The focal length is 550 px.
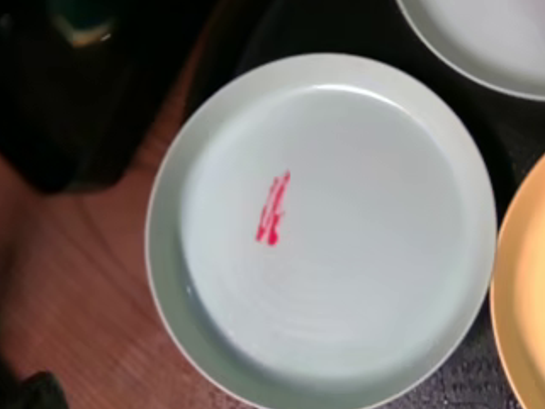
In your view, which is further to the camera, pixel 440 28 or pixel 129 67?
pixel 129 67

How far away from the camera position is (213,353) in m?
0.30

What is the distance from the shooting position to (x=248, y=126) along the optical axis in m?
0.32

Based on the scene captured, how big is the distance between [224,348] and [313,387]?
0.179ft

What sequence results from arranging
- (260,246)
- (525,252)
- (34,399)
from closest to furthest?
(34,399) → (525,252) → (260,246)

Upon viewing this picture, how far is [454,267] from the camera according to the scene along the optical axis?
10.47 inches

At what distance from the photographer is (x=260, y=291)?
309 millimetres

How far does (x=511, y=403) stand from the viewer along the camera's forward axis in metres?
0.25

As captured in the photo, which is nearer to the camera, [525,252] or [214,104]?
[525,252]

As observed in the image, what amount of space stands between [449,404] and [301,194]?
0.437ft

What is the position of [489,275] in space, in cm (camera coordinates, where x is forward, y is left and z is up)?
(24.5, -10.0, -3.3)

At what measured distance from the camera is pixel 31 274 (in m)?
0.42

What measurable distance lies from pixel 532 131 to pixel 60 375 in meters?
0.34

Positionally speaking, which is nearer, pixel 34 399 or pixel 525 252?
pixel 34 399

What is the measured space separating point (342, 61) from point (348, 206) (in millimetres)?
76

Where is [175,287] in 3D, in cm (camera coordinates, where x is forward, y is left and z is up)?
(31.5, 5.4, -4.7)

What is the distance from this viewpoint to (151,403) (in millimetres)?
356

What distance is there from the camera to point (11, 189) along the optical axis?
1.425ft

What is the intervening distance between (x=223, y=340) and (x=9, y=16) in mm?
317

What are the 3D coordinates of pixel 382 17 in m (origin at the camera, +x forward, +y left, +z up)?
(0.300, -0.061, 0.103)

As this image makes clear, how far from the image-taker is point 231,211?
32.0 cm

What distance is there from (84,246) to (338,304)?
0.20m

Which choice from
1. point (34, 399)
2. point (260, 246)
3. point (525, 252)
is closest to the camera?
point (34, 399)
